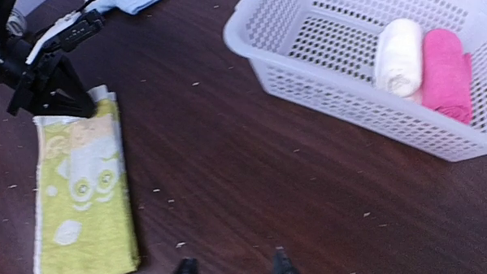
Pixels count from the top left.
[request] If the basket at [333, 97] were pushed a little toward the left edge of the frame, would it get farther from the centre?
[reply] no
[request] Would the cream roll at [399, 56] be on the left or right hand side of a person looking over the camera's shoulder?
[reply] right
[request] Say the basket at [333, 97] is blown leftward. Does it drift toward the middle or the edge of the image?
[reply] the middle
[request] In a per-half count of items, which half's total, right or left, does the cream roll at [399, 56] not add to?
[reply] left
